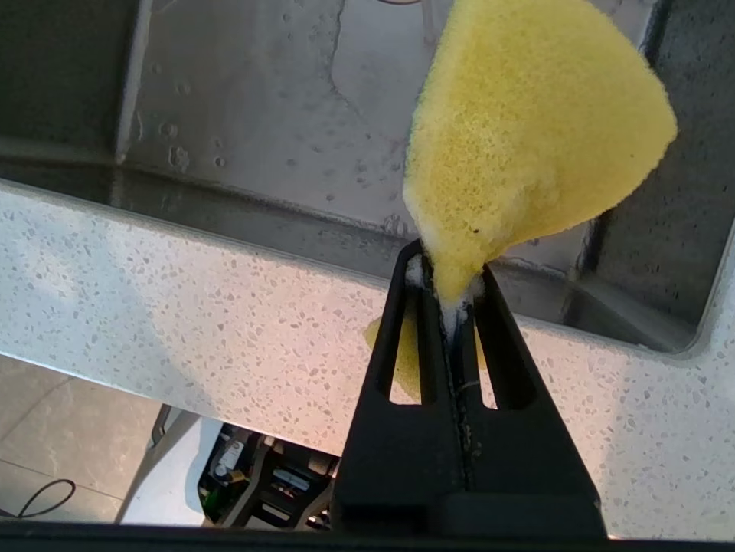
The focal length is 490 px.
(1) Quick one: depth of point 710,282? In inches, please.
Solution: About 9.9 inches.
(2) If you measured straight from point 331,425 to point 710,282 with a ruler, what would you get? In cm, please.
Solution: Roughly 22.2 centimeters in a straight line.
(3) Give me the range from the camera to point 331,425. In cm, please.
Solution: I'd estimate 28.4 centimeters.
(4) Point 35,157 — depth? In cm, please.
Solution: I'd say 42.4 centimeters.
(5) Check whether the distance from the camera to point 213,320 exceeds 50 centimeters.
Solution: No
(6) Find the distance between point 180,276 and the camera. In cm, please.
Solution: It's about 28.7 centimeters away.
